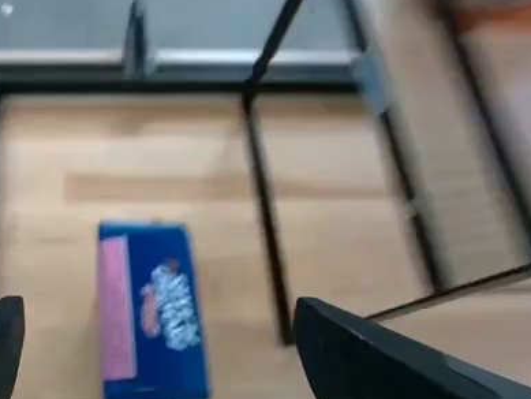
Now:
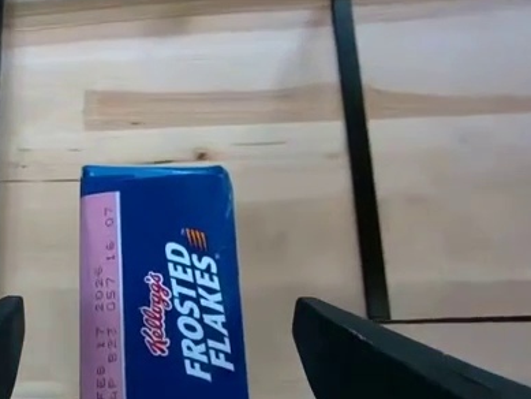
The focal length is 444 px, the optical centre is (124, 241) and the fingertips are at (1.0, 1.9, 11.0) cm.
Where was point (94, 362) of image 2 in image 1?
[110, 341]
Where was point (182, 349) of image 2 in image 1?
[165, 332]
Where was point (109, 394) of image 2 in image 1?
[122, 359]
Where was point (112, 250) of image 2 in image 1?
[123, 276]
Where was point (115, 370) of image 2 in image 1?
[125, 345]
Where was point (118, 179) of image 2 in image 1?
[122, 229]
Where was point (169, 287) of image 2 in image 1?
[158, 293]
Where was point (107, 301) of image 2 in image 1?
[118, 304]
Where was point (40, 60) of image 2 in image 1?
[29, 148]
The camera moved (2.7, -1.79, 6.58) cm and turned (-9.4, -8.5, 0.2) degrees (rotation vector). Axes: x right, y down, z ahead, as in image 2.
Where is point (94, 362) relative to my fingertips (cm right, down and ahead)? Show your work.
Match in image 1: (110, 341)
Lens distortion: small
Corrected for the turn = (110, 341) rotated by (9.4, 8.5, -0.2) degrees = (176, 267)
Shift in y = 267 - 362 = -95 px
Pixels from centre = 267 - 241 = 26 px
Depth = (focal length * move down - pixels from centre * move ahead) / shift = (444 * (-1.79) - 26 * 6.58) / (-95) = (-794.76 - 171.08) / (-95) = -965.84 / (-95) = 10.2 cm
Right of the camera = (x - centre x) * depth / focal length = (94 - 124) * 10.2 / 444 = -0.7 cm
Down from the camera = (y - centre y) * depth / focal length = (362 - 241) * 10.2 / 444 = 2.8 cm
Offset = (right, down, depth) - fingertips = (-0.7, 2.8, 10.2) - (1.0, 1.9, 11.0) = (-1.7, 0.9, -0.8) cm
Is that point where the fingertips would close? yes
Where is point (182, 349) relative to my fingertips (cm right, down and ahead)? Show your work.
Match in image 1: (165, 332)
Lens distortion: small
Corrected for the turn = (165, 332) rotated by (9.4, 8.5, -0.2) degrees = (232, 259)
Shift in y = 259 - 349 = -90 px
Pixels from centre = 259 - 241 = 18 px
Depth = (focal length * move down - pixels from centre * move ahead) / shift = (444 * (-1.79) - 18 * 6.58) / (-90) = (-794.76 - 118.44) / (-90) = -913.2 / (-90) = 10.1 cm
Right of the camera = (x - centre x) * depth / focal length = (182 - 124) * 10.1 / 444 = 1.3 cm
Down from the camera = (y - centre y) * depth / focal length = (349 - 241) * 10.1 / 444 = 2.5 cm
Offset = (right, down, depth) - fingertips = (1.3, 2.5, 10.1) - (1.0, 1.9, 11.0) = (0.3, 0.6, -0.9) cm
Is that point where the fingertips would close? yes
